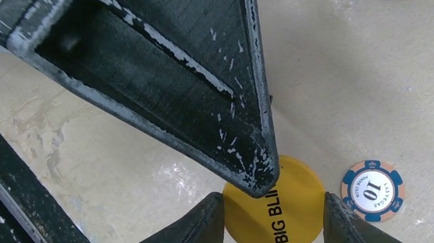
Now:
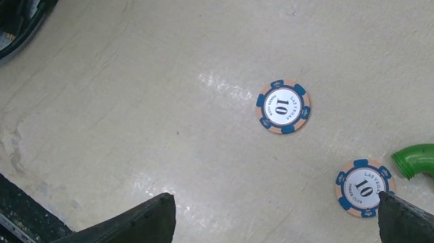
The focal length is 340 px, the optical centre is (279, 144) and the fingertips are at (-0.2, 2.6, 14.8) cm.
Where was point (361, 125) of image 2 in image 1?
out of view
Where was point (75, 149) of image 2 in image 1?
[123, 169]
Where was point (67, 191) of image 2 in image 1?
[105, 213]
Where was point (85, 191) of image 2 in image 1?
[125, 220]
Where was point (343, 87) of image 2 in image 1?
out of view
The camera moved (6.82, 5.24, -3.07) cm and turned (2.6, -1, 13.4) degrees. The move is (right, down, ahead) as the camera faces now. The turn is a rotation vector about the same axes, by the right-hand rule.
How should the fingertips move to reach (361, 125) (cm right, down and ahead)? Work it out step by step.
Match in image 1: out of view, so can't triangulate
Depth by eye ≈ 23.9 cm
Right of the camera = (x - centre x) × depth / focal length = (361 - 279) × 23.9 / 340 = 5.8 cm
Down from the camera = (y - centre y) × depth / focal length = (125 - 144) × 23.9 / 340 = -1.3 cm
From the fingertips = (right, down, depth) - fingertips = (5.8, -1.3, 23.9) - (-0.2, 2.6, 14.8) = (6.0, -3.9, 9.1) cm
Between the fingers? no
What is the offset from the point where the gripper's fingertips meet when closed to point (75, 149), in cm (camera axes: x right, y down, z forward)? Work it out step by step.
Match in image 1: (123, 169)
Lens distortion: small
With the camera's turn undone = (123, 169) rotated by (-2.6, 1, -13.4) degrees = (141, 219)
Shift in y = 219 - 149 = 70 px
Pixels from centre = 219 - 144 = 75 px
Depth = (focal length × move down - pixels from centre × move ahead) / shift = (340 × 5.24 - 75 × (-3.07)) / 70 = (1781.6 - (-230.25)) / 70 = 2011.85 / 70 = 28.7 cm
Right of the camera ≈ -17.4 cm
Down from the camera ≈ 0.4 cm
From the fingertips = (right, down, depth) - fingertips = (-17.4, 0.4, 28.7) - (-0.2, 2.6, 14.8) = (-17.2, -2.2, 13.9) cm
Between the fingers? no
